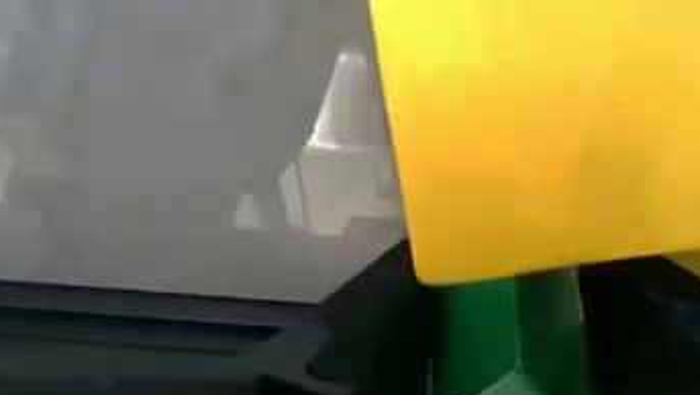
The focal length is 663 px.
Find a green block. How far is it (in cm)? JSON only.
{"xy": [513, 353], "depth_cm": 7.4}
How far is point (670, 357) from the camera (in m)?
0.071
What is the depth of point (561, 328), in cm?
8.2
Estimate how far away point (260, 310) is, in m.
0.139
